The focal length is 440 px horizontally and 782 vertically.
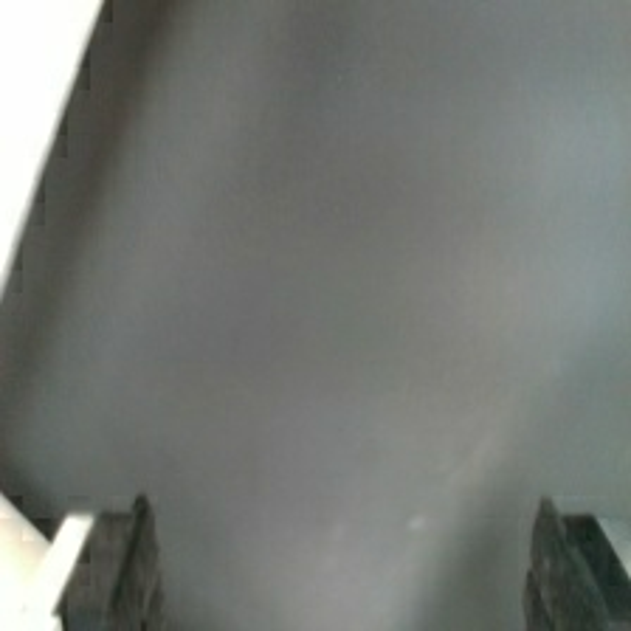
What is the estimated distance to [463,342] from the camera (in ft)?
0.531

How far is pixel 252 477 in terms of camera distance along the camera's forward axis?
0.580ft

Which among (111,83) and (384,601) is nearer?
(111,83)

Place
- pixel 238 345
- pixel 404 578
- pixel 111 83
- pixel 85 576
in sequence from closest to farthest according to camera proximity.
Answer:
pixel 85 576 → pixel 111 83 → pixel 238 345 → pixel 404 578

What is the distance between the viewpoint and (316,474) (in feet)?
0.580

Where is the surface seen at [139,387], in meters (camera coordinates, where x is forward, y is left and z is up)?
(0.166, 0.067, -0.016)

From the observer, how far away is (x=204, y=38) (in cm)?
13.5

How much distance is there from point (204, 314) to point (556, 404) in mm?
133

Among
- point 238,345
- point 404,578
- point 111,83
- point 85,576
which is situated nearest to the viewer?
point 85,576

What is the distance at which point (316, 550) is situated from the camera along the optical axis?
0.611 feet

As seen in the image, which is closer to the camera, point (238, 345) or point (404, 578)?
point (238, 345)

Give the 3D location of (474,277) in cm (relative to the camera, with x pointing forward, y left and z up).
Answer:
(15.5, -5.4, 0.6)

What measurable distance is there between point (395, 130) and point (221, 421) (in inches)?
3.47

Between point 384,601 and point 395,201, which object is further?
point 384,601

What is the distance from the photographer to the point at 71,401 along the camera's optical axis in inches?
6.59

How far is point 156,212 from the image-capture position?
5.86 inches

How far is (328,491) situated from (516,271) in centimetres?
8.5

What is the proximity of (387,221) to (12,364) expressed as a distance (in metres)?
0.139

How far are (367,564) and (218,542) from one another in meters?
0.063

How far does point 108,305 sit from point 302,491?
0.270ft

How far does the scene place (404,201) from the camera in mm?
148

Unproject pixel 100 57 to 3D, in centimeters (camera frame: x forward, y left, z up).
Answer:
(13.7, 6.7, 4.3)

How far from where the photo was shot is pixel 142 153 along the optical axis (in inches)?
5.67
